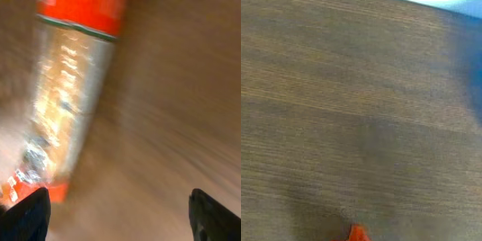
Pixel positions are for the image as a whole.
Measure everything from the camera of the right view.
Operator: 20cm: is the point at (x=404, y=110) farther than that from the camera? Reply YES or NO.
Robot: YES
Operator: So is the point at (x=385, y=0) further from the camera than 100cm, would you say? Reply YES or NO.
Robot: NO
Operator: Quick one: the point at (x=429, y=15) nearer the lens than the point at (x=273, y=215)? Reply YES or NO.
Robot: NO
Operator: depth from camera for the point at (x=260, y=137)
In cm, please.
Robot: Around 38.0cm
